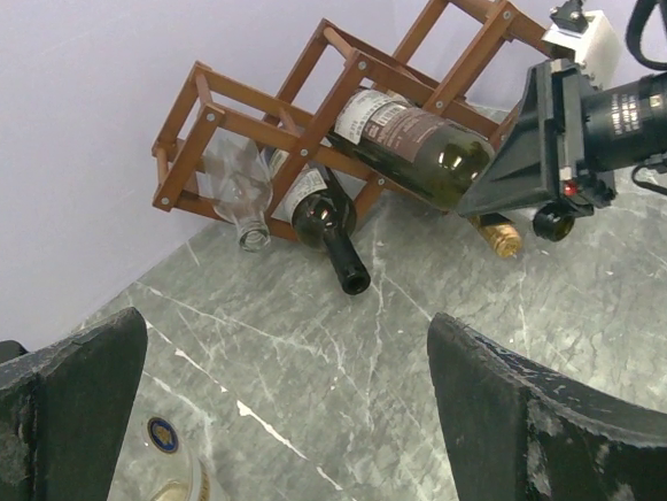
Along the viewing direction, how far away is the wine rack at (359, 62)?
In camera coordinates, the wine rack at (359, 62) has a depth of 0.491 m.
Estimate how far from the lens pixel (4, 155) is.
In this image, the depth of pixel (4, 155) is roughly 0.516 m.
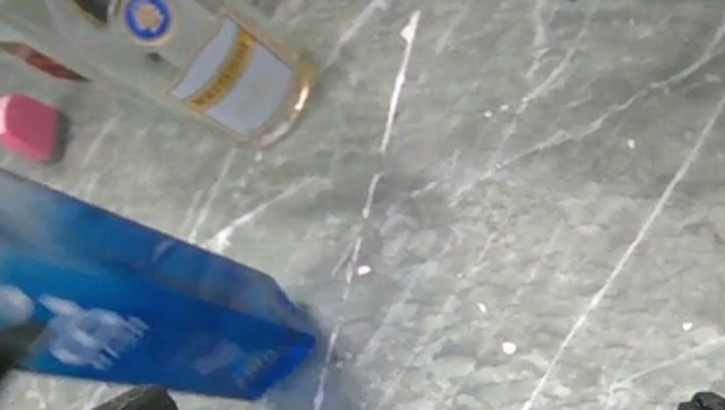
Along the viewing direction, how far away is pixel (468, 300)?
In camera coordinates, pixel (468, 300) has a depth of 0.490 m.
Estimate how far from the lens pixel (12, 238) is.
In this image, the depth of pixel (12, 238) is roughly 0.332 m.
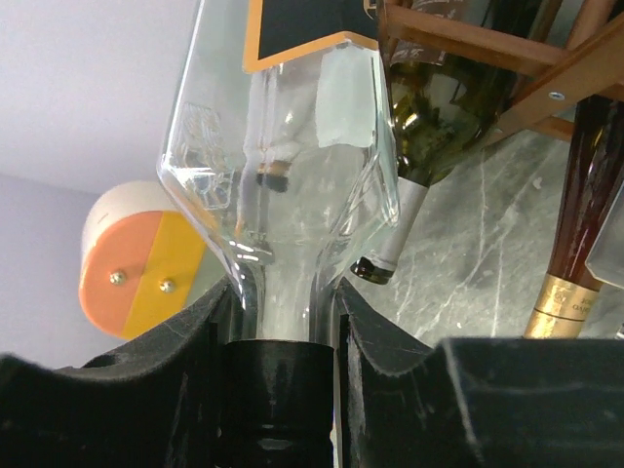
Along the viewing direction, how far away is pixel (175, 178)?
In camera coordinates, pixel (175, 178) has a depth of 0.115 m.
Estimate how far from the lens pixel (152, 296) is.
In this image, the depth of pixel (152, 296) is roughly 0.648 m.
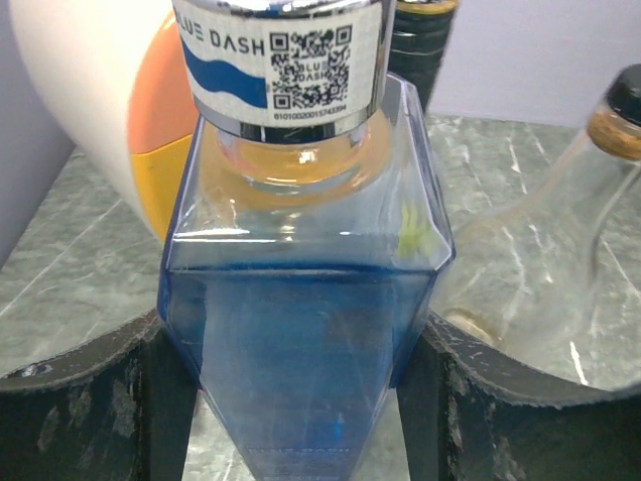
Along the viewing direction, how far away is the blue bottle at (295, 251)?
In camera coordinates, the blue bottle at (295, 251) has a depth of 0.072 m.
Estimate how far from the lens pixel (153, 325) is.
In this image, the depth of pixel (153, 325) is roughly 0.103 m.
